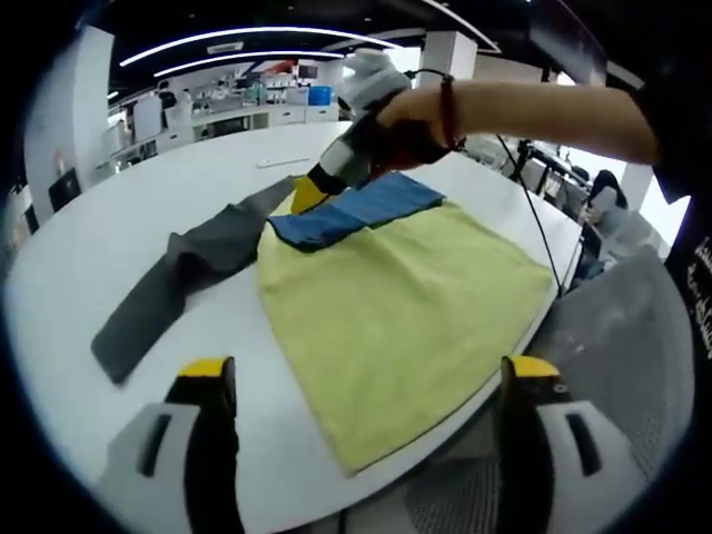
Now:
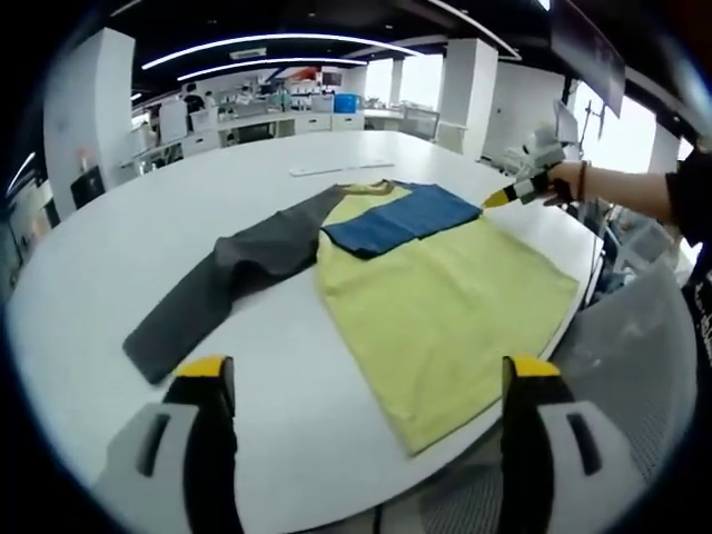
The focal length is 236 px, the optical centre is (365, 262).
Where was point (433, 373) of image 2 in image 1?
[376, 379]
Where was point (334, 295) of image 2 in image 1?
[271, 292]
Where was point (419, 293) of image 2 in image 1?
[367, 287]
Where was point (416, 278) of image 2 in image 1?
[365, 271]
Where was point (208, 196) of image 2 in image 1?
[169, 193]
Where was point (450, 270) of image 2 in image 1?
[404, 261]
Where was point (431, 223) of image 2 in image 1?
[387, 211]
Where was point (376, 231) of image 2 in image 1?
[324, 222]
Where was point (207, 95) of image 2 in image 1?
[184, 91]
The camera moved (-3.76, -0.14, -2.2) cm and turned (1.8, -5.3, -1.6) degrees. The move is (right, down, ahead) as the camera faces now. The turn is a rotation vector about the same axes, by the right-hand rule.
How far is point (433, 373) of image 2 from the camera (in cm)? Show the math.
In image 1: (376, 379)
Lens distortion: too large to triangulate
Depth ≈ 18.1 cm
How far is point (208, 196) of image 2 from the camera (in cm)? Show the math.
In image 1: (169, 193)
Lens distortion: too large to triangulate
Depth ≈ 43.0 cm
